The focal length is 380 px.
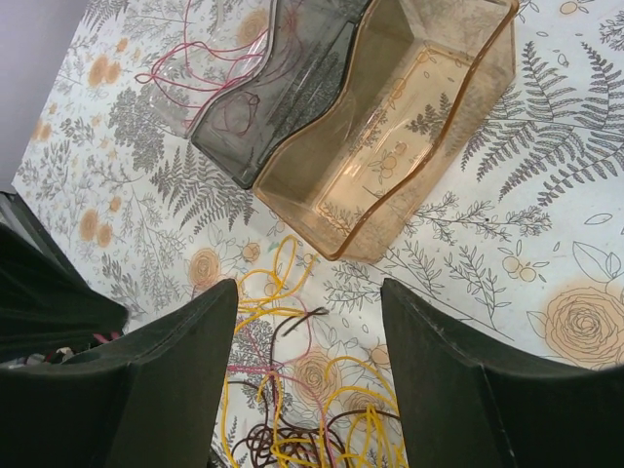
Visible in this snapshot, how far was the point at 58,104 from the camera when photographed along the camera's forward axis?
0.57 m

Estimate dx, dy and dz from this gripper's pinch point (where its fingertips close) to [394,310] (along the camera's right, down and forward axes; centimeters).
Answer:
(2.9, 0.5, -2.0)

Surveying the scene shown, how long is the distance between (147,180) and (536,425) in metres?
0.43

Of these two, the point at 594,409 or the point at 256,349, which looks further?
the point at 256,349

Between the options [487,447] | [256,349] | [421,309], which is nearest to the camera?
[487,447]

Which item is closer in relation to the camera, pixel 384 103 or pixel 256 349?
pixel 384 103

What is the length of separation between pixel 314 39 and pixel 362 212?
0.16 metres

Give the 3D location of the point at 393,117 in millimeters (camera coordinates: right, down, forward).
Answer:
(59, -88, 278)

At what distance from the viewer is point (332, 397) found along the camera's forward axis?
268mm

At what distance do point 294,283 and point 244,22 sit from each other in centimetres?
26.8

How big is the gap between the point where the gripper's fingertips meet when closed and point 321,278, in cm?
14.0

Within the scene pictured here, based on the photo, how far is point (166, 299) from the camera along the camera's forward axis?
37.4 cm

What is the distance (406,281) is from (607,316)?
10.9 centimetres

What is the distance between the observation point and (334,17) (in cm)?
32.1

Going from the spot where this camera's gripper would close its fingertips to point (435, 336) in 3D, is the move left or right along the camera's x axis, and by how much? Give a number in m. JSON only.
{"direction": "right", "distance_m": 0.030}

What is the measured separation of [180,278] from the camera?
14.46 inches

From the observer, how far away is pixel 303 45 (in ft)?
1.09

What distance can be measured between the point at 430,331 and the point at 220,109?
260 mm

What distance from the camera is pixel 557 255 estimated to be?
0.697 ft

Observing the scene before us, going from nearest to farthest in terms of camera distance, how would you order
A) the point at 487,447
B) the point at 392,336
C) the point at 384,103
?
1. the point at 487,447
2. the point at 392,336
3. the point at 384,103

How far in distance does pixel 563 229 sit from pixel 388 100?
5.75 inches

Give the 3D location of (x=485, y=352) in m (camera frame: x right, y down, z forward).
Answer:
(0.036, 0.024, 0.078)

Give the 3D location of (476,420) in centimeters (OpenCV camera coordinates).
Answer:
(2.8, 3.1, 6.5)

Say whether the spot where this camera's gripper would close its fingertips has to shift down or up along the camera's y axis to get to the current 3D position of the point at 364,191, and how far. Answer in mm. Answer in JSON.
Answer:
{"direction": "up", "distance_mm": 53}

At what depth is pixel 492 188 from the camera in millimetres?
236

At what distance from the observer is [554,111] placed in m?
0.23

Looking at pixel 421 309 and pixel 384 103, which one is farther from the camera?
pixel 384 103
